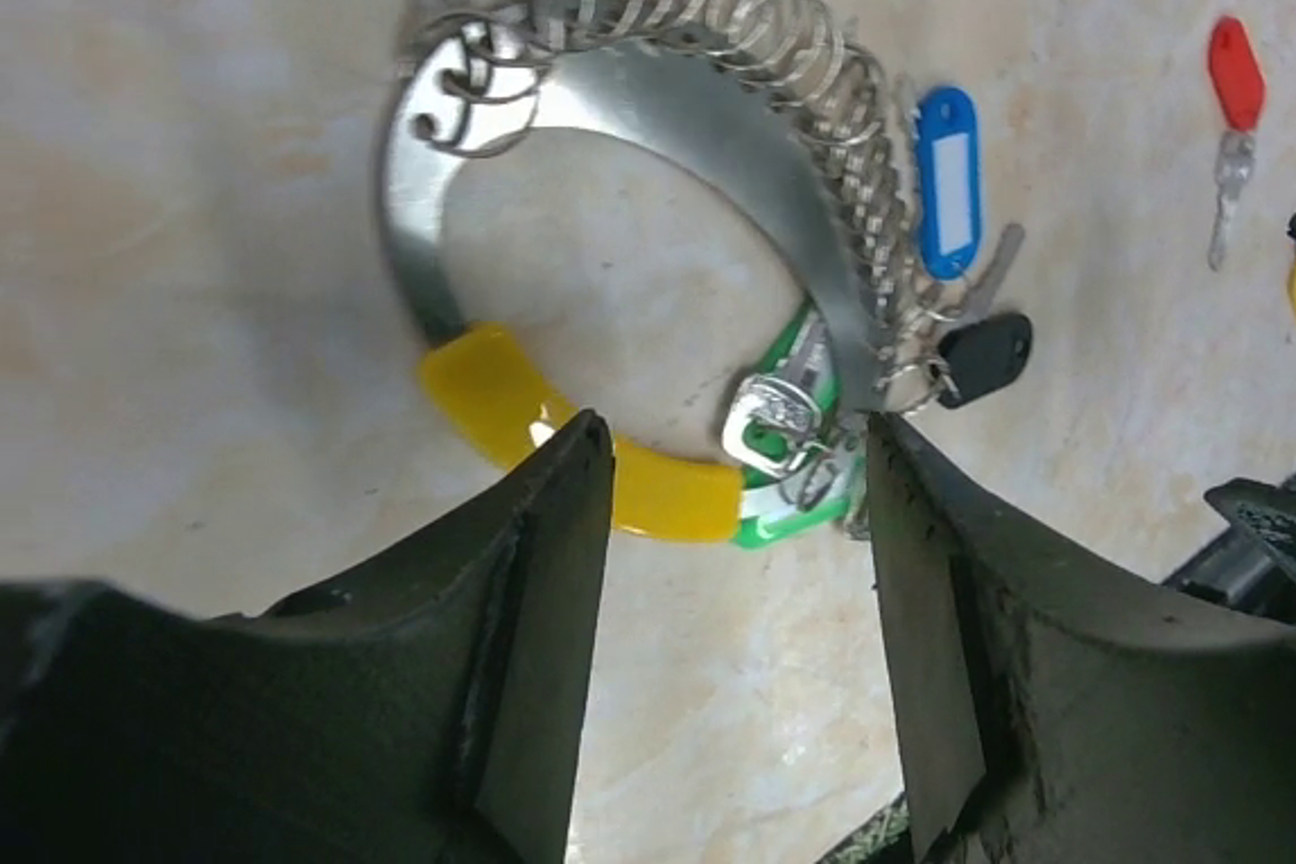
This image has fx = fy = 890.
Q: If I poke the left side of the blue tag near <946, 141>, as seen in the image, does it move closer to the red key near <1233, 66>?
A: yes
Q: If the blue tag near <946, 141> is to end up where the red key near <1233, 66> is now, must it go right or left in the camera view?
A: right
